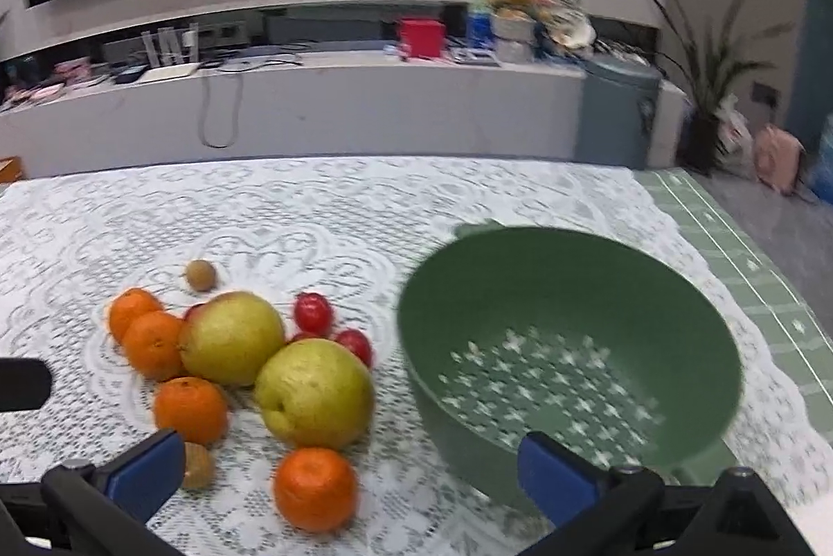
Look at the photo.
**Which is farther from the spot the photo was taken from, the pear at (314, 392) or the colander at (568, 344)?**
Looking at the pear at (314, 392) and the colander at (568, 344), the one further back is the colander.

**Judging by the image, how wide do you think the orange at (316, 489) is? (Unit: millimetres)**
The span of the orange at (316, 489) from edge to edge is 43 millimetres.

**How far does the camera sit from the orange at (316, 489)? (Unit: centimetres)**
From the lens, the orange at (316, 489) is about 24.2 centimetres away.

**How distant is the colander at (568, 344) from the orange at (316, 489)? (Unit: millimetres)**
A straight line from the orange at (316, 489) to the colander at (568, 344) would be 213 millimetres long.

